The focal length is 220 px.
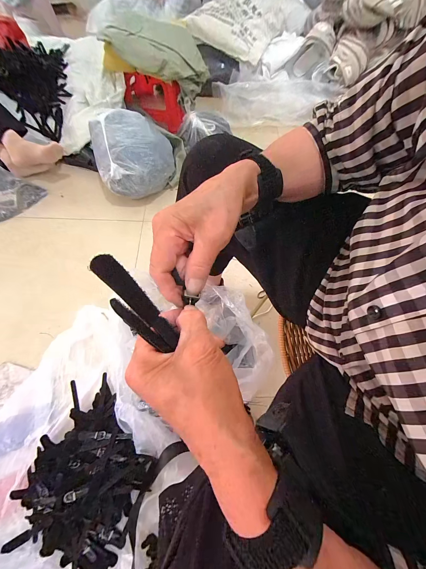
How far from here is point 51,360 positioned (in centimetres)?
61.9

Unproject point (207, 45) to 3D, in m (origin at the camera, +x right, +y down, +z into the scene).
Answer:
(-0.027, -1.098, 1.027)

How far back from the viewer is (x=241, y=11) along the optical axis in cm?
116.6

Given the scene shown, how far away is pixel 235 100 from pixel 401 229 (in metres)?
1.209

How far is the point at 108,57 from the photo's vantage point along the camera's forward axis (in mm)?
925

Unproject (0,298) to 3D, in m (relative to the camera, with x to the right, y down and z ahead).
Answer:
(-0.689, 0.046, 0.723)

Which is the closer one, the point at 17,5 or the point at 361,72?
the point at 361,72

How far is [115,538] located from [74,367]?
0.370 m

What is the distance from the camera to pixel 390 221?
0.717 feet

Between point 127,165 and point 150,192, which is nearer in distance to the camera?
point 127,165

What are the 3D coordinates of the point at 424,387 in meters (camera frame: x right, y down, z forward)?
(0.151, 0.073, 0.159)

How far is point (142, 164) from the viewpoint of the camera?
0.788 m

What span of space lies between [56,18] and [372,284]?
283.8 centimetres

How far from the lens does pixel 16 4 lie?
57.65 inches

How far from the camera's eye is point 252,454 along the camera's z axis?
12.7 cm

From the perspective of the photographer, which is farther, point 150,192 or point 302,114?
point 302,114

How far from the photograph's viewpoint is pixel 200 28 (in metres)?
0.984

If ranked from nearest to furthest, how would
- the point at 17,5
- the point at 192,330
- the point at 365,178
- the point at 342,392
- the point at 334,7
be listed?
the point at 192,330, the point at 365,178, the point at 342,392, the point at 334,7, the point at 17,5

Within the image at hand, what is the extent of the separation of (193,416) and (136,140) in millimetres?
932

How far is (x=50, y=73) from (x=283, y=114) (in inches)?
42.09

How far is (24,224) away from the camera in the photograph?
2.717 feet

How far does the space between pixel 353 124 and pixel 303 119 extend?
1.163 m

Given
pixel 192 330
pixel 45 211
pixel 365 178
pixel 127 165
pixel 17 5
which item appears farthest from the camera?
pixel 17 5
